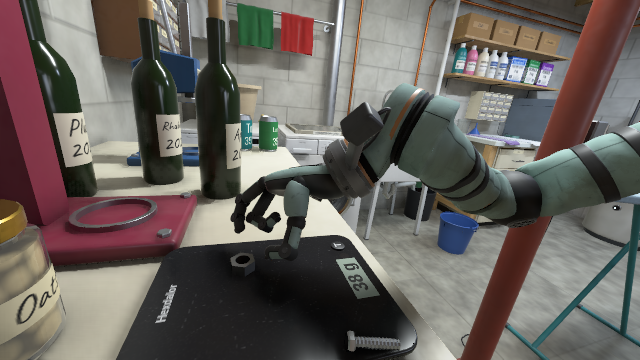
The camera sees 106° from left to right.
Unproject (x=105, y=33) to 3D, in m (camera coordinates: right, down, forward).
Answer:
(-0.673, -0.460, 0.765)

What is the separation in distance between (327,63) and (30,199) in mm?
2067

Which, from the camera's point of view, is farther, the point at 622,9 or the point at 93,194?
the point at 622,9

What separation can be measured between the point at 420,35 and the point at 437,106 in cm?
247.9

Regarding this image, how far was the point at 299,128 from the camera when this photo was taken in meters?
1.74

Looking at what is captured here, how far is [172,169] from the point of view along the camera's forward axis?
0.50 meters

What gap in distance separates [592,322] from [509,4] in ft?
8.69

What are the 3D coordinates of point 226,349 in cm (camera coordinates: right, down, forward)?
(-6.7, 12.1, 17.4)

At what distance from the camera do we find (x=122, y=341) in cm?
19.0

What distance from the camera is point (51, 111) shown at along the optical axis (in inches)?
13.69

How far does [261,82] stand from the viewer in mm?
1943

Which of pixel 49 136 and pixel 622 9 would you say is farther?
pixel 622 9

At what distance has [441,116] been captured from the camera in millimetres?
199

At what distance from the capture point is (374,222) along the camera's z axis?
93.21 inches

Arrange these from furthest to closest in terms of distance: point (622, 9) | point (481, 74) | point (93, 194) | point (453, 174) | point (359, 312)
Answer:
point (481, 74)
point (622, 9)
point (93, 194)
point (453, 174)
point (359, 312)

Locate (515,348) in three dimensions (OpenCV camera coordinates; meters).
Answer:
(0.966, 0.833, 1.205)

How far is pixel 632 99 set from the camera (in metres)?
2.60

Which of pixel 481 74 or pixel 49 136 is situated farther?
pixel 481 74

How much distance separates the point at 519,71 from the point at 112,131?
3.21m

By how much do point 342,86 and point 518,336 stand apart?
2025 millimetres

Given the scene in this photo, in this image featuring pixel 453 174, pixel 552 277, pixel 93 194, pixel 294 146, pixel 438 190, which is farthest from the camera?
pixel 552 277

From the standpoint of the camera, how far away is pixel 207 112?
15.84 inches

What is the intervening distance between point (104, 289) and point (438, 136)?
0.34 metres
